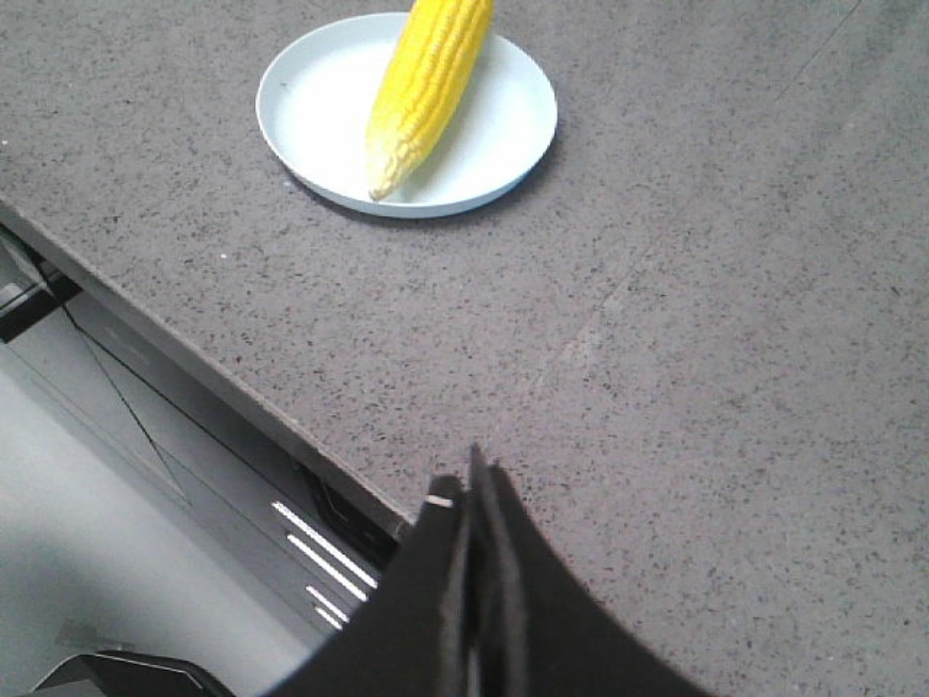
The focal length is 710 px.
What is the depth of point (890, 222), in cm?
43.9
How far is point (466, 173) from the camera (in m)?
0.435
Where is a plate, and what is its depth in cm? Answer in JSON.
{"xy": [317, 90], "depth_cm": 47.0}
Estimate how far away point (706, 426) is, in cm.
34.9
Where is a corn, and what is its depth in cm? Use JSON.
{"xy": [427, 76], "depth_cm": 41.1}
